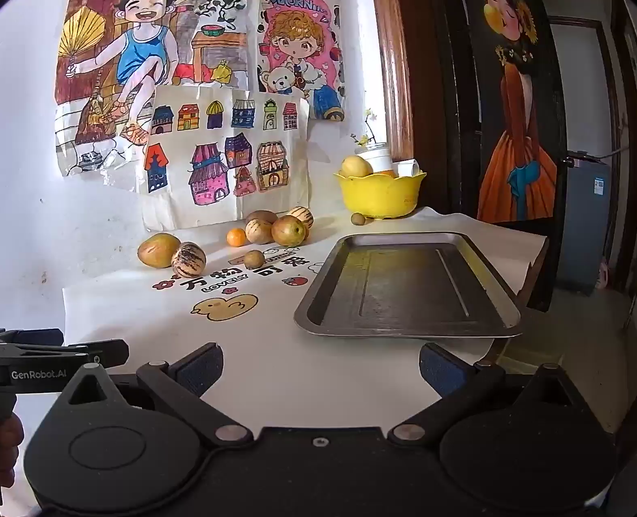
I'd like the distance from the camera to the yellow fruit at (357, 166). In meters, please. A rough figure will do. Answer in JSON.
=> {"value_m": 0.59}
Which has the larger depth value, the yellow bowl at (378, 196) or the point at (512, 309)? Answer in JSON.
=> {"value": "yellow bowl at (378, 196)"}
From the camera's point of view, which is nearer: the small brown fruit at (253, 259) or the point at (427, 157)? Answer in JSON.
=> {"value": "small brown fruit at (253, 259)"}
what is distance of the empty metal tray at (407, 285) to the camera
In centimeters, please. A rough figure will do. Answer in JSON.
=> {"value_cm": 33}
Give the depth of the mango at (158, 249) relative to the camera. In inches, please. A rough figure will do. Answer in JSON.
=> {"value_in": 16}
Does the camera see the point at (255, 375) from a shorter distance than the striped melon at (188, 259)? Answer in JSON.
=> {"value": true}
